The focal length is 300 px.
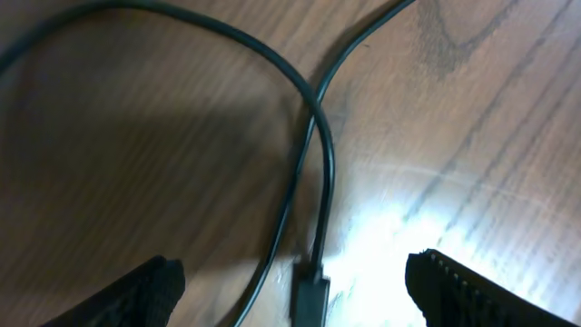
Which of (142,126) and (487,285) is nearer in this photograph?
(487,285)

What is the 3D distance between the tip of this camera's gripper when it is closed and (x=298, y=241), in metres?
0.044

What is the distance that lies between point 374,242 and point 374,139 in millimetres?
50

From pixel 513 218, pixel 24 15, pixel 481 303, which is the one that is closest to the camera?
pixel 481 303

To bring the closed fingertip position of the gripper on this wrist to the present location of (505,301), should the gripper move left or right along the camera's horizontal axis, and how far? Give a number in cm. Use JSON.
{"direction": "right", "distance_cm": 4.6}

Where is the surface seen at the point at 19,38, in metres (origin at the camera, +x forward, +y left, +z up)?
(0.126, 0.118, 0.054)

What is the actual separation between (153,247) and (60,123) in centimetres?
6.8

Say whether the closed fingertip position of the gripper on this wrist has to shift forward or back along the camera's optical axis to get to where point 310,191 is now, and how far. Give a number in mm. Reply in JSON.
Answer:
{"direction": "forward", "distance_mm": 43}

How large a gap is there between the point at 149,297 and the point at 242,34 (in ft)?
0.355

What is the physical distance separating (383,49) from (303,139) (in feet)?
0.188

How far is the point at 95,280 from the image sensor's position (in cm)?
13.2

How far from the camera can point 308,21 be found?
135 mm

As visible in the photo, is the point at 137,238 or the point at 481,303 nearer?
the point at 481,303

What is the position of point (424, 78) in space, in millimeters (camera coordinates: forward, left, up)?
(141, -63, 41)

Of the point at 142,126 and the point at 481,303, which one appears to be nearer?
the point at 481,303

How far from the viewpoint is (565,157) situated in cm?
14.9

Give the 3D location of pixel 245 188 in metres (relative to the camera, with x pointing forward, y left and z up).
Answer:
(0.136, 0.022, -0.011)

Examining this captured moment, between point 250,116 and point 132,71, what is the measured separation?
0.183 feet

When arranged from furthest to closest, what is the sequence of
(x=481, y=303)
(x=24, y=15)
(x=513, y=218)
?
(x=513, y=218) > (x=24, y=15) > (x=481, y=303)

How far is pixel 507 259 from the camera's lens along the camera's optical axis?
0.487ft

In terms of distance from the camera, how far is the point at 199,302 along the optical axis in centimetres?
13.6

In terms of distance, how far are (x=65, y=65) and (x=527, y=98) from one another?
0.218 m

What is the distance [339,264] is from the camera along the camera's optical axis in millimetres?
141

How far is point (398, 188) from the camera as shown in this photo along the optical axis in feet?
0.466

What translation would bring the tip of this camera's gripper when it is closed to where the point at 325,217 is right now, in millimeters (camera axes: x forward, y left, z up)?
(40, -16, 9)

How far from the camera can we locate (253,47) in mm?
132

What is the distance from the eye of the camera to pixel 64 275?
131 millimetres
